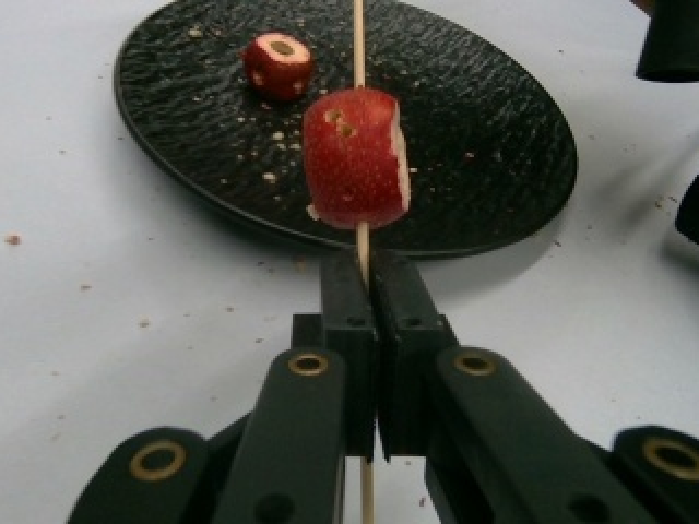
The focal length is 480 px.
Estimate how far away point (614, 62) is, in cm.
34.2
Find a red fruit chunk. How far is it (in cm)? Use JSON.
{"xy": [350, 132], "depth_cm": 8.1}
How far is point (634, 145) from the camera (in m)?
0.272
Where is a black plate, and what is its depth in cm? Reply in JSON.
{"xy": [492, 160], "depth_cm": 21.5}
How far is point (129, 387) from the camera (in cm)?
13.5
